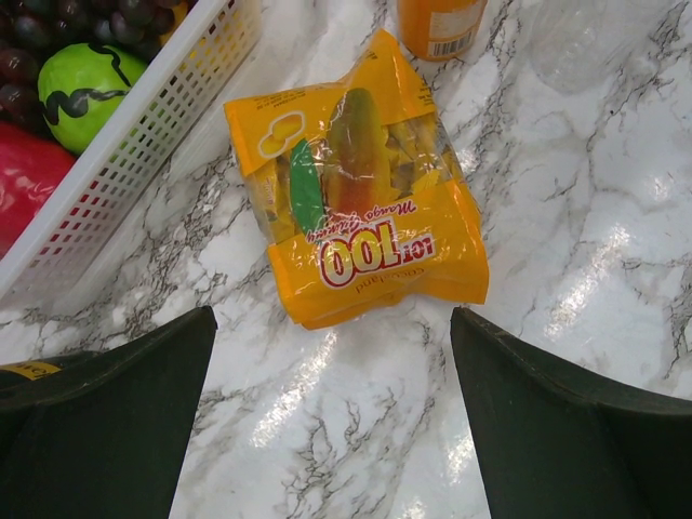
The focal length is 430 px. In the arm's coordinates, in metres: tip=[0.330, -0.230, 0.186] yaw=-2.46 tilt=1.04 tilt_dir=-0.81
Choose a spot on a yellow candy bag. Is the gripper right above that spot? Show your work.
Yellow candy bag: at (362, 205)
Going straight down, the gripper lands at: (369, 326)
Error right in the picture ≈ 0.002 m
Error up in the picture ≈ 0.069 m
Picture right, in the arm's axes = (cos(yaw), sin(yaw)) = (cos(-2.46), sin(-2.46)) = (-0.777, -0.630)
Picture up, in the arm's axes = (-sin(yaw), cos(yaw)) = (0.630, -0.777)
Move = error right × picture right + error up × picture up = 0.002 × (-0.777, -0.630) + 0.069 × (0.630, -0.777) = (0.042, -0.055) m
New position = tip + move = (0.330, -0.230) + (0.042, -0.055) = (0.372, -0.285) m
Distance to move = √(0.042² + (-0.055)²) = 0.069 m
Lined up (within 0.02 m)? 0.069 ≥ 0.02, so no
